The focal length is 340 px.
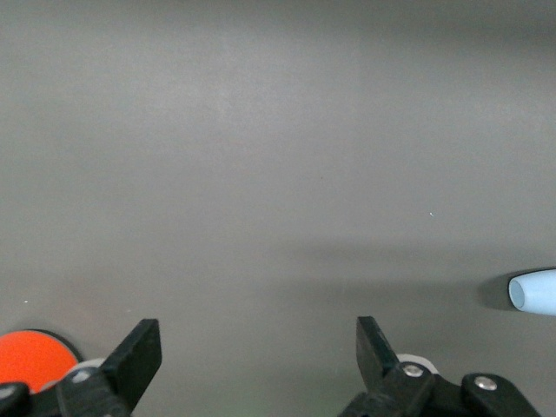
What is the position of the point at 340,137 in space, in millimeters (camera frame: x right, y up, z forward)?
(96, 118, 534)

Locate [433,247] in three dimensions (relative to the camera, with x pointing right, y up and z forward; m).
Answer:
(0.254, -0.058, 0.559)

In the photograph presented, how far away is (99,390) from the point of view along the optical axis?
98mm

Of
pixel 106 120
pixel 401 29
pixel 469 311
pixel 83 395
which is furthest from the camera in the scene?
pixel 469 311

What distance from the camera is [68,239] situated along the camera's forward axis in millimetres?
574

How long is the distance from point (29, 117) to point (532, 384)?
97.1 cm

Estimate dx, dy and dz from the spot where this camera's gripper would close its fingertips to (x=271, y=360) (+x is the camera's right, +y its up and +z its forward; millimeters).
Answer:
(-6, -204, 435)

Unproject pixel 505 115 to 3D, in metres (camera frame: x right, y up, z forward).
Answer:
(0.351, 0.152, 0.522)

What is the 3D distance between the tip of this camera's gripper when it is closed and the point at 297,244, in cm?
40.2

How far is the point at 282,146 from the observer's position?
0.539 meters

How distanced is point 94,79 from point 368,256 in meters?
0.529

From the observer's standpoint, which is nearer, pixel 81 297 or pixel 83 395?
pixel 83 395

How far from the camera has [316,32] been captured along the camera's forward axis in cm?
51.0

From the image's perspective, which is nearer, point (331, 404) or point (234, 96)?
point (234, 96)

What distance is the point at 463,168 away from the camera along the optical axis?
21.14 inches

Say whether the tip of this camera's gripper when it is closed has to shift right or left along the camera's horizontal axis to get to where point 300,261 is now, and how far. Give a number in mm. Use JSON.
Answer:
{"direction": "right", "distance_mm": 43}

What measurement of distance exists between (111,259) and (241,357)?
285 mm

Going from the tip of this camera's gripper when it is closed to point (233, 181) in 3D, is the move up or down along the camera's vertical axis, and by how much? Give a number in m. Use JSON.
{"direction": "up", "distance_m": 0.113}

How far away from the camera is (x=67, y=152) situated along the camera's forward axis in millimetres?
550

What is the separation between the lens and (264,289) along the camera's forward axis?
57.8 cm

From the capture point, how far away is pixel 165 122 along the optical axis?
1.765ft

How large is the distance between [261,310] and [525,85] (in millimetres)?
555

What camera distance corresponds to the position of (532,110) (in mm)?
520

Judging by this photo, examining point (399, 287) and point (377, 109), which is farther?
point (399, 287)

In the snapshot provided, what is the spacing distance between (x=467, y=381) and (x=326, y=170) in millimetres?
461

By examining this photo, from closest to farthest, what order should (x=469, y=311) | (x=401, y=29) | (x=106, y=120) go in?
1. (x=401, y=29)
2. (x=106, y=120)
3. (x=469, y=311)

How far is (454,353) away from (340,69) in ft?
1.709
